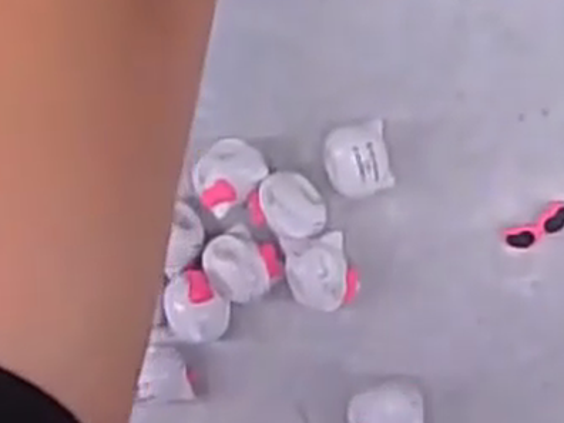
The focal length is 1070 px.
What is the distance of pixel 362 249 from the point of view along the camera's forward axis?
37.9cm

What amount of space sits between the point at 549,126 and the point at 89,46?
189mm

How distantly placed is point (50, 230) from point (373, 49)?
19.2 cm

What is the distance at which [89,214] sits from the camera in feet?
0.730

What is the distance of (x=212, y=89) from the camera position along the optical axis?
389 mm

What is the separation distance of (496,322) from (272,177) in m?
0.093

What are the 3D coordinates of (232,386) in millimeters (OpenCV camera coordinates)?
(-18, 63, 389)

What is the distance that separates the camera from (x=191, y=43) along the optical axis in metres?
0.260

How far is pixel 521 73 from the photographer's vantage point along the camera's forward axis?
36.5 centimetres

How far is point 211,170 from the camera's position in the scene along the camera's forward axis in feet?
1.242

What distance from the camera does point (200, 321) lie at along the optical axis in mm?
375

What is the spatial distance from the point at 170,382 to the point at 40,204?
17.6 centimetres

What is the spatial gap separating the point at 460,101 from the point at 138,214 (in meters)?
0.171

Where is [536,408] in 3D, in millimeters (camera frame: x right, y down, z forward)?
(86, 67, 355)

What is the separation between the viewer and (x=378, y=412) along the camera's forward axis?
0.358 metres

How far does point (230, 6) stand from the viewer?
39.3cm

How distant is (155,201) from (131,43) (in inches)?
1.33

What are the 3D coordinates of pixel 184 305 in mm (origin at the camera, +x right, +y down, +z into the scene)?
(-33, 33, 377)
